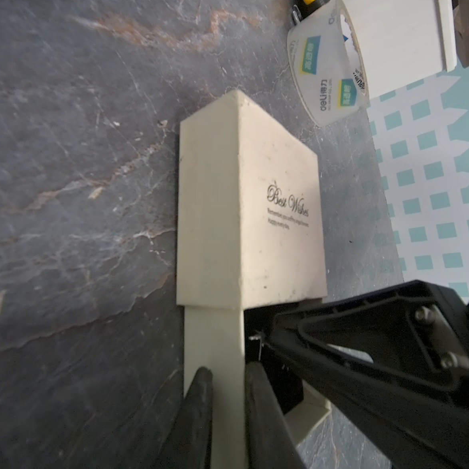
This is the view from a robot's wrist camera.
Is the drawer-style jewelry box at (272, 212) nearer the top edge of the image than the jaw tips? Yes.
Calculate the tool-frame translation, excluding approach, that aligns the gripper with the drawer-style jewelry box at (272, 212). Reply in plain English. 20 mm to the right and 41 mm up, then it's aligned.
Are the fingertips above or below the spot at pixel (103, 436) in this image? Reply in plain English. The fingertips appear above the spot at pixel (103, 436) in the image.
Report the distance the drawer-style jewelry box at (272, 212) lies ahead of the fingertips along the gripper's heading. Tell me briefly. 47 mm ahead.
